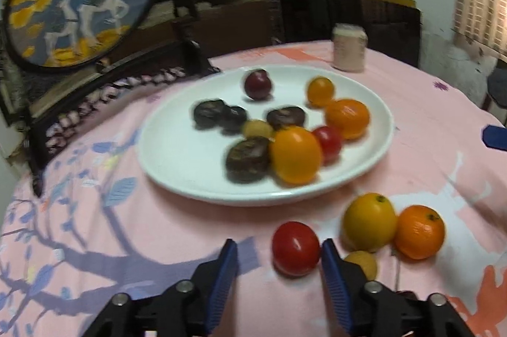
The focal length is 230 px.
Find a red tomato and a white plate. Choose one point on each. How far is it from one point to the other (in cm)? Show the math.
Red tomato: at (295, 244), depth ~ 11.8 cm
White plate: at (183, 158), depth ~ 20.3 cm
Gap in the image plane ~ 11.6 cm
Depth gap = 20.3 - 11.8 = 8.5 cm
Distance = sqrt(gap in the image plane**2 + depth gap**2) = sqrt(11.6**2 + 8.5**2) = 14.4 cm
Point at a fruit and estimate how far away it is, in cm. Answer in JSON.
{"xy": [420, 235], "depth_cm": 11.6}
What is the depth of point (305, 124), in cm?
21.5
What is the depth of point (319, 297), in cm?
11.9
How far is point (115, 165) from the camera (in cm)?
21.5
